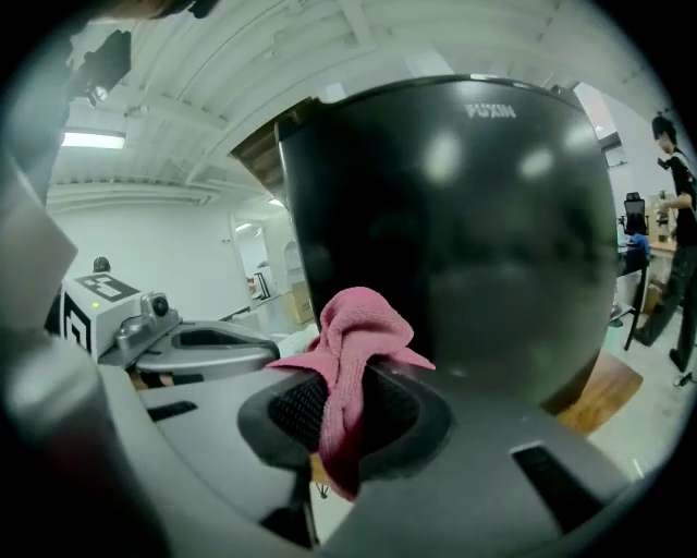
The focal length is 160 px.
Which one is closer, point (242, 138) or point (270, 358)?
point (270, 358)

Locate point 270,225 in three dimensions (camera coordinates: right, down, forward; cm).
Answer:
(-187.2, -124.0, 377.6)

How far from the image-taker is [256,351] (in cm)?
11.2

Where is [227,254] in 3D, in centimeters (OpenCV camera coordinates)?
(-242.9, -42.0, 291.8)

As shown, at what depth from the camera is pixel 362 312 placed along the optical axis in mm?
93

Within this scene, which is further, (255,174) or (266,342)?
(255,174)

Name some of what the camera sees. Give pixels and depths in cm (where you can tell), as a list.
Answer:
- fridge (459,240)
- cloth (346,338): 9.4 cm

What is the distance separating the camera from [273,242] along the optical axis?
3832mm

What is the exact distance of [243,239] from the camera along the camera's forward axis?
12.022 ft

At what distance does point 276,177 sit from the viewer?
222.8 cm

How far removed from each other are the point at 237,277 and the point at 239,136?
8.617ft

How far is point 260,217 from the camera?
3.781 meters

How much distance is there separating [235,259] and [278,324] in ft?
6.295

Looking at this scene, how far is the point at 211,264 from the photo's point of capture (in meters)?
2.586

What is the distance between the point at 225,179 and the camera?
86.79 inches

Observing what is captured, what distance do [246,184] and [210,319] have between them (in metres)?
2.571

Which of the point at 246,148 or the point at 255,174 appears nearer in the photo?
the point at 246,148

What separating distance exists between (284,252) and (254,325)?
1.264m
